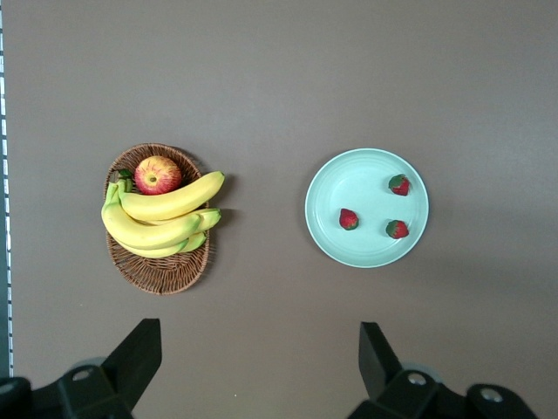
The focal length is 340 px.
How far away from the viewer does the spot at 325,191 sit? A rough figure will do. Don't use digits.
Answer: Twenty-three inches.
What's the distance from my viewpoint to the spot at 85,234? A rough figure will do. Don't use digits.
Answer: Twenty-seven inches.
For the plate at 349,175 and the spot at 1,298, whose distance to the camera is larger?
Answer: The spot at 1,298.
